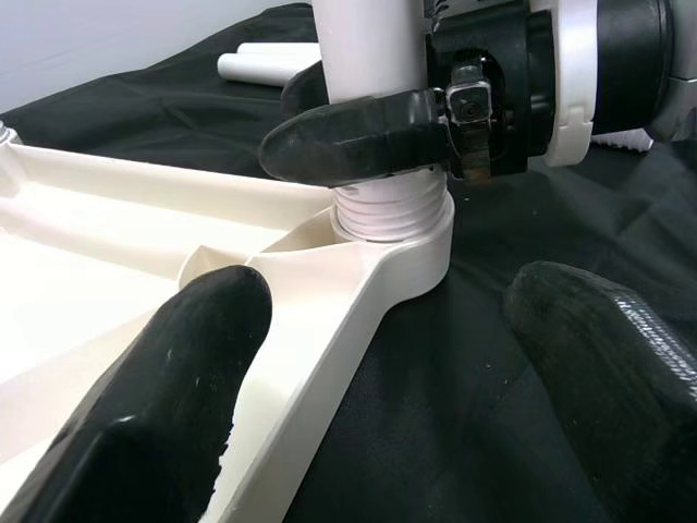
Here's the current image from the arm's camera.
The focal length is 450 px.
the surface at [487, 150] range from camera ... 0.137 m
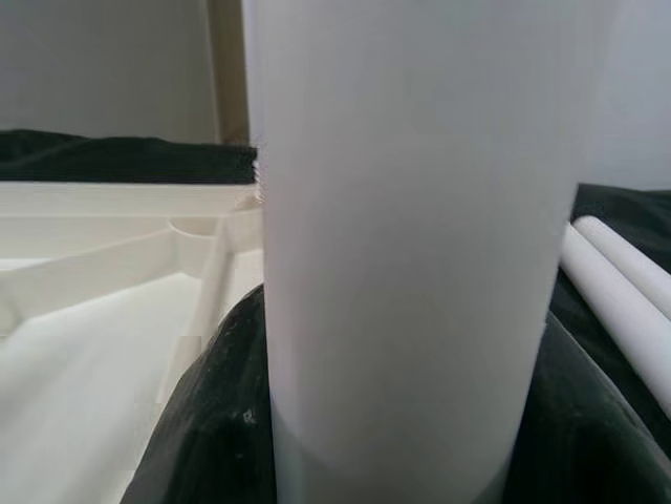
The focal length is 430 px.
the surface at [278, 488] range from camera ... 0.063 m
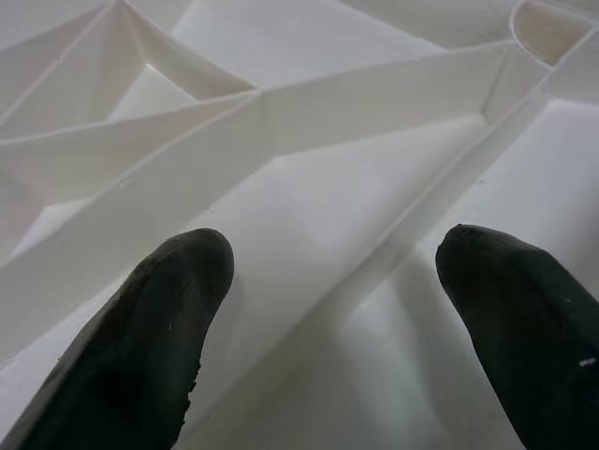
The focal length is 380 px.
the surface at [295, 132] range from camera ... 0.152 m
